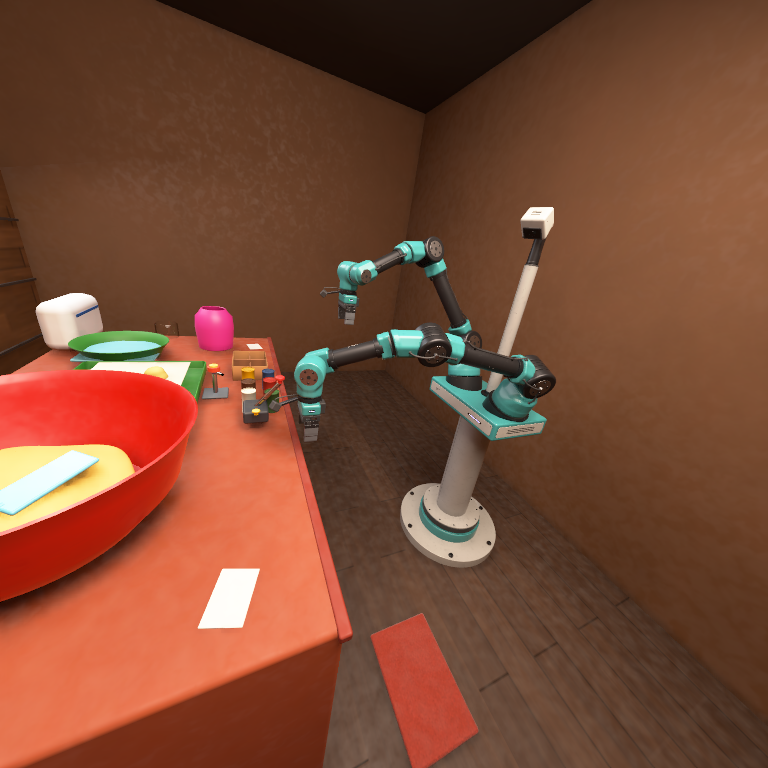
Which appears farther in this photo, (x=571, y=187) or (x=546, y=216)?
(x=571, y=187)

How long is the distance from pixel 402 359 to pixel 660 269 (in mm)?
2392

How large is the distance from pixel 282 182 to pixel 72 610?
3093 mm

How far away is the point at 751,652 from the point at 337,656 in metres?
1.631

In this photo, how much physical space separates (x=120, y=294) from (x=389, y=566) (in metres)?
3.026

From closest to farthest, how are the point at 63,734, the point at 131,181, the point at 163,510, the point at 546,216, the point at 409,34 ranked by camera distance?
1. the point at 63,734
2. the point at 163,510
3. the point at 546,216
4. the point at 409,34
5. the point at 131,181

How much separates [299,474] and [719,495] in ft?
5.245

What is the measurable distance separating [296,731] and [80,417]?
0.886m

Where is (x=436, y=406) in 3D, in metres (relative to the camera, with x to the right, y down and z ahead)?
(0.515, 0.221, 2.848)

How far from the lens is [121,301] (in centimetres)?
251.8

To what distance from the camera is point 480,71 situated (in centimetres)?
213.2

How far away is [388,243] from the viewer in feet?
10.565

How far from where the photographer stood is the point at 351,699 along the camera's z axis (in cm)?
95.8

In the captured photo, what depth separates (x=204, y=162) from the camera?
7.761ft

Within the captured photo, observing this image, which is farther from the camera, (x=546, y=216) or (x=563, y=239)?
(x=563, y=239)

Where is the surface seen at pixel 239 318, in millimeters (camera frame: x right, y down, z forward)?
(-1461, -662, 2938)

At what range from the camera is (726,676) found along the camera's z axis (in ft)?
3.741

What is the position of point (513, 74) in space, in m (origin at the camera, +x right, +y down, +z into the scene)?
(0.858, -2.049, 1.924)

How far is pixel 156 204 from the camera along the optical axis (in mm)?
2355

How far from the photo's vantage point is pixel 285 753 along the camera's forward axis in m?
0.608

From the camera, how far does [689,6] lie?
1.169 metres

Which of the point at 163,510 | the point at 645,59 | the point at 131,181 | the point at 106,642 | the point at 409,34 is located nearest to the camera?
the point at 106,642

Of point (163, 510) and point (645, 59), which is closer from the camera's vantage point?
point (163, 510)
